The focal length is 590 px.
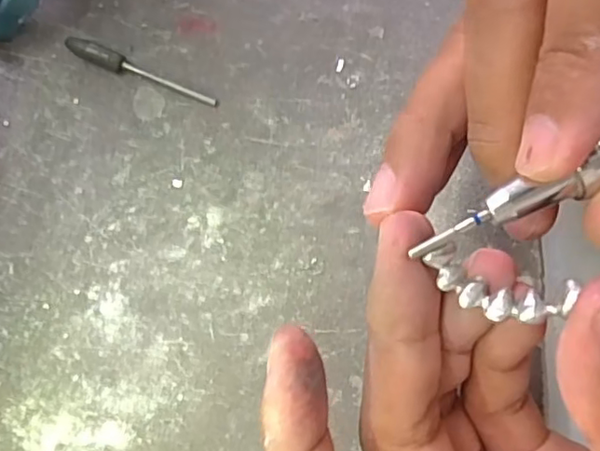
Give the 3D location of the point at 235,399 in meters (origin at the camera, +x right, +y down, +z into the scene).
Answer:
(-0.019, 0.051, 0.173)

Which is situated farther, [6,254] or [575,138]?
[6,254]

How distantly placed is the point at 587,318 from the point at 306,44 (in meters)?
0.132

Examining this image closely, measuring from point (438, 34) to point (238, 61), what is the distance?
6.8cm

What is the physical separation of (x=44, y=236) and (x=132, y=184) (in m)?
0.032

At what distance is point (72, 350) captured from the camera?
17.7 centimetres

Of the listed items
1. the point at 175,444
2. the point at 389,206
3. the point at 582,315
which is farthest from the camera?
the point at 175,444

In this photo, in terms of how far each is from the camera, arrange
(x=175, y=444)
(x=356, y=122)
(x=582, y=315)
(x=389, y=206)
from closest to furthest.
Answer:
(x=582, y=315) < (x=389, y=206) < (x=175, y=444) < (x=356, y=122)

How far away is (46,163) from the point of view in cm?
19.1

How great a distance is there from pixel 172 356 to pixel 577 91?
12.9cm

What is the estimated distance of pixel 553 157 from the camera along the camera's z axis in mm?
107

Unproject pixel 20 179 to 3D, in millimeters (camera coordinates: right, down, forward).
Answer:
(-90, -15, 190)

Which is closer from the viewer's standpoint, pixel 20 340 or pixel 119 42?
pixel 20 340

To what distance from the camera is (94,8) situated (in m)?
0.202

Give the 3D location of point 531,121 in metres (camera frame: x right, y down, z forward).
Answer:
(0.043, -0.019, 0.110)

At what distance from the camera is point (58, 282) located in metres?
0.182

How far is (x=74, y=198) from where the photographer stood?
18.8 centimetres

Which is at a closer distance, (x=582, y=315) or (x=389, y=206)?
(x=582, y=315)

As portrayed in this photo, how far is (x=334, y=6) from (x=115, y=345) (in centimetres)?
13.1

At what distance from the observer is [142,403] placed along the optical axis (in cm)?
17.4

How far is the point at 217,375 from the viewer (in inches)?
6.89

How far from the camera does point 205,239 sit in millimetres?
184

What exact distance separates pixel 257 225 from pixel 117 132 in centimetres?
5.6
